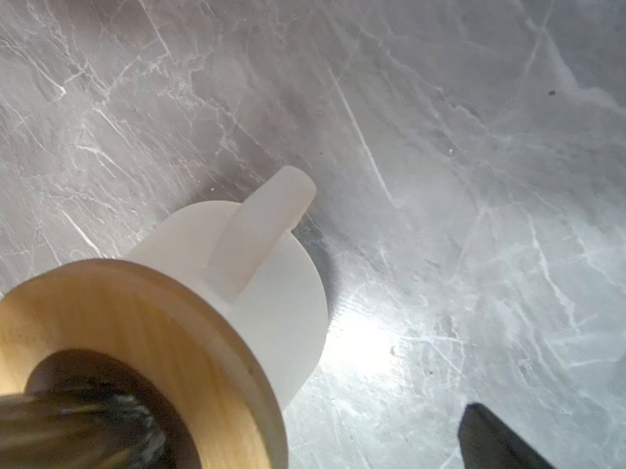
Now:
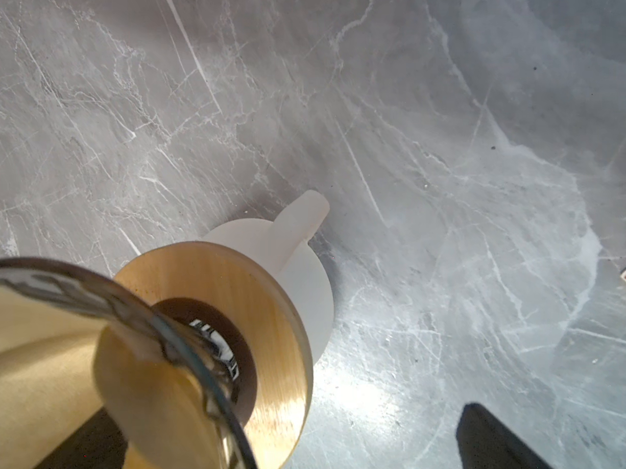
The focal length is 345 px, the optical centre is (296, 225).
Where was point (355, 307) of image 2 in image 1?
[354, 308]
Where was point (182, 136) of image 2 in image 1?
[123, 90]
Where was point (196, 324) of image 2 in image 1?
[107, 387]
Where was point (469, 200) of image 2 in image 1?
[511, 170]
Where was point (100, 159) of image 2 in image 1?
[27, 124]
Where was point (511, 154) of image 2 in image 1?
[579, 102]
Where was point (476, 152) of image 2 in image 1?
[526, 101]
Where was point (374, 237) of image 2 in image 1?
[378, 221]
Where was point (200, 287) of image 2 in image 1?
[107, 337]
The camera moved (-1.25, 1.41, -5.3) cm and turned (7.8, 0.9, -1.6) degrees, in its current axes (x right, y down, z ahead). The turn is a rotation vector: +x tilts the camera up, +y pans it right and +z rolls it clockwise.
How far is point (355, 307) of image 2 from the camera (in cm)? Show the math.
In image 1: (354, 308)
Lens distortion: small
Corrected for the turn = (354, 308) rotated by (-7.8, -0.9, 1.6) degrees = (348, 361)
Shift in y = 361 - 307 = 54 px
Pixels from centre = 361 - 225 = 136 px
Depth = (focal length * move down - pixels from centre * move ahead) / shift = (345 * 1.41 - 136 * (-5.3)) / 54 = (486.45 - (-720.8)) / 54 = 1207.25 / 54 = 22.4 cm
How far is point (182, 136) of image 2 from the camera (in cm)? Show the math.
In image 1: (123, 90)
Lens distortion: small, but non-square pixels can throw off triangulation
Depth ~ 24.0 cm
